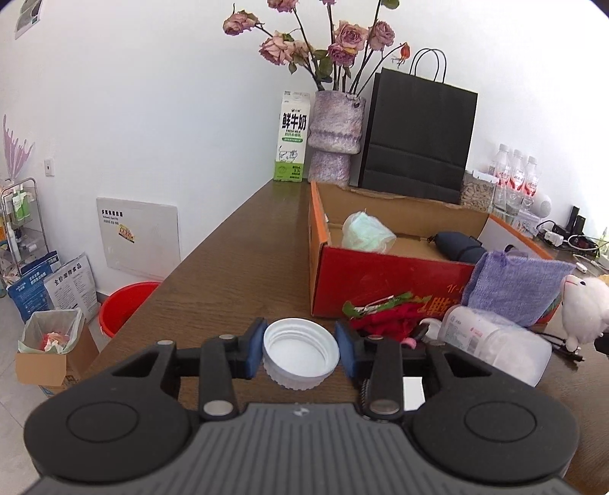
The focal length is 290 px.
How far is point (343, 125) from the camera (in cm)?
60.7
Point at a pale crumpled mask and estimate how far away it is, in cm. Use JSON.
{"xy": [365, 233], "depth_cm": 31.8}
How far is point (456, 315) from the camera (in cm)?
19.6
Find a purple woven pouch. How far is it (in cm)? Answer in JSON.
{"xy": [513, 289], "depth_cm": 21.0}
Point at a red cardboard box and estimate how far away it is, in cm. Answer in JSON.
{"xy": [380, 281], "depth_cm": 23.0}
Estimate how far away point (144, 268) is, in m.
1.030
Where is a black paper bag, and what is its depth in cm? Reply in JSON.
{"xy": [418, 140], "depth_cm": 60.6}
